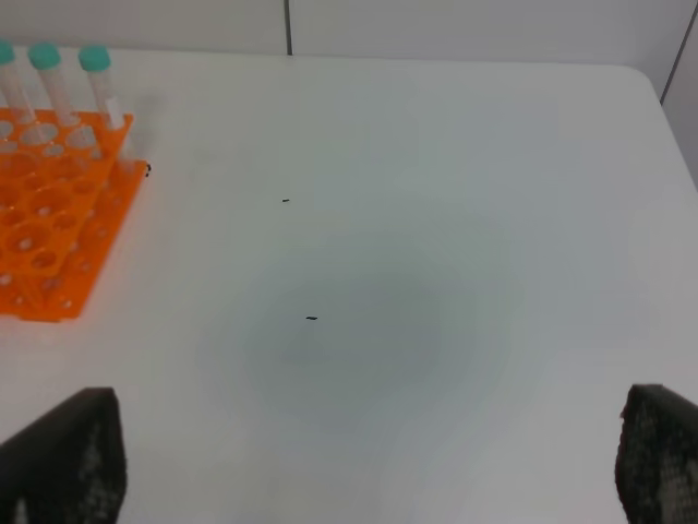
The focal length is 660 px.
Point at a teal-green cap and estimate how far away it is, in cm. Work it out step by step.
Position in the image: (93, 57)
Endpoints: (79, 58), (109, 58)
Span in pixels = 109 - 79 = 30 px
True span: about 2.0 cm
Distance from the camera = focal length * true span / span in pixels = 660 * 2.0 / 30 = 44.0 cm
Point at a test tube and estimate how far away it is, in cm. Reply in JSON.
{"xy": [45, 57], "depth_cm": 46.5}
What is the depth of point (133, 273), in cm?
48.5
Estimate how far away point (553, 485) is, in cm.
38.9
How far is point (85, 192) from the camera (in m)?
0.482
